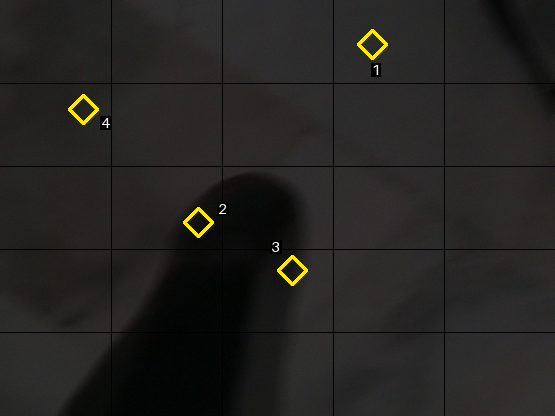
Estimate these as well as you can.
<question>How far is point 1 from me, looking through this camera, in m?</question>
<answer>0.555 metres.</answer>
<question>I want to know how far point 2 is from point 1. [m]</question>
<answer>0.486 metres.</answer>
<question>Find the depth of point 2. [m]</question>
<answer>0.092 metres.</answer>
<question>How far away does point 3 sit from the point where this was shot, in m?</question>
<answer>0.099 metres.</answer>
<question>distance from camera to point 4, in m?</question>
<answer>0.621 metres.</answer>
